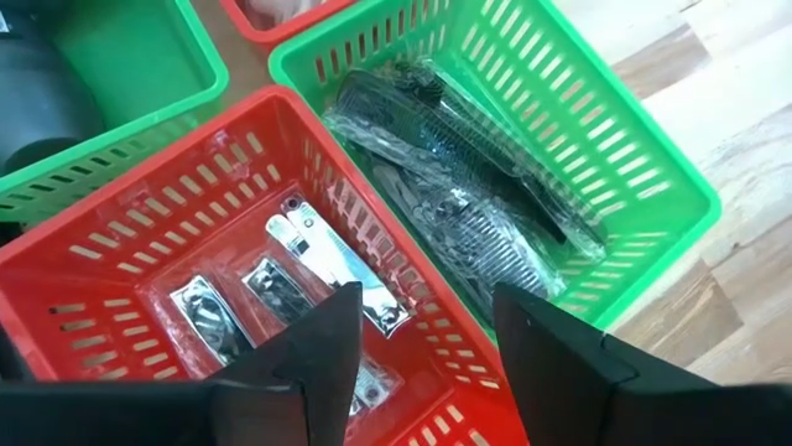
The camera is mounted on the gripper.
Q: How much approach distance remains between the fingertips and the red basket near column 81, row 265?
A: 0.033 m.
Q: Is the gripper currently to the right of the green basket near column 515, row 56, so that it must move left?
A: No.
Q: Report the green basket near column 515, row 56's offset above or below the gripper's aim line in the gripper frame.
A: Up 0.067 m.
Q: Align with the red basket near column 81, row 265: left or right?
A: Left.
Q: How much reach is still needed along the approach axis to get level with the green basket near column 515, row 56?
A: 0.109 m.
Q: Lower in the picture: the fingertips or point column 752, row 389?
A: Point column 752, row 389.
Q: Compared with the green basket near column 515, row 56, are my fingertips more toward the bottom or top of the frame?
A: Bottom.
